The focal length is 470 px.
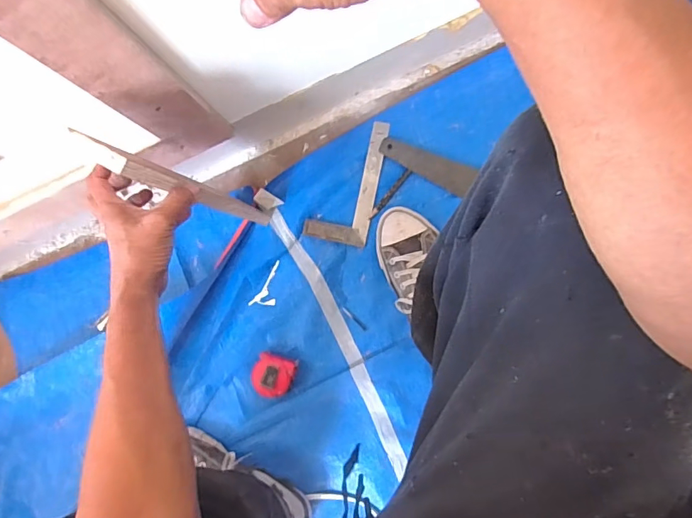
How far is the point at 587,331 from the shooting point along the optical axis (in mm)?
260

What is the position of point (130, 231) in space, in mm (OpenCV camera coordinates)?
(-223, -28, 484)

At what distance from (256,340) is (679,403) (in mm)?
584

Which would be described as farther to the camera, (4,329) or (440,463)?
(4,329)

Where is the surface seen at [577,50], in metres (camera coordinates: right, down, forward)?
(0.084, -0.075, 0.171)

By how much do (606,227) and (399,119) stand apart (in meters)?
0.584

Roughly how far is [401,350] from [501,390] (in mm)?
434

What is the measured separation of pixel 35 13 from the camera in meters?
0.371

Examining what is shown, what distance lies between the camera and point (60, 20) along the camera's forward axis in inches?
15.06

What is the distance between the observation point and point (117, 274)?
1.549 feet

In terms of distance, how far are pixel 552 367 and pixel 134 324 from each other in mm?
366

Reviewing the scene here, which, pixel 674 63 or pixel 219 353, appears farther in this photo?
pixel 219 353

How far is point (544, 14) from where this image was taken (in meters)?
0.169

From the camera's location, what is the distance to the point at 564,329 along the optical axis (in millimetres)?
262

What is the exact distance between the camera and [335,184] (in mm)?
751

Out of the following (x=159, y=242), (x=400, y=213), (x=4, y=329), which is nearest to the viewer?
(x=159, y=242)

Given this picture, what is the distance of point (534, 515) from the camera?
0.984 feet

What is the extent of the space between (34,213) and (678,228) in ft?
2.441

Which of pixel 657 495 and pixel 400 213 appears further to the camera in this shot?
pixel 400 213

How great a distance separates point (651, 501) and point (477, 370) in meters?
0.153

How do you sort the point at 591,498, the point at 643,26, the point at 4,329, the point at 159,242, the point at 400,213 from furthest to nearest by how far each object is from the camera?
the point at 4,329 > the point at 400,213 > the point at 159,242 > the point at 591,498 > the point at 643,26

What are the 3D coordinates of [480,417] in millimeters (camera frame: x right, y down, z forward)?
(86, 102, 298)

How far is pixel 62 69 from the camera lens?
43.4 centimetres
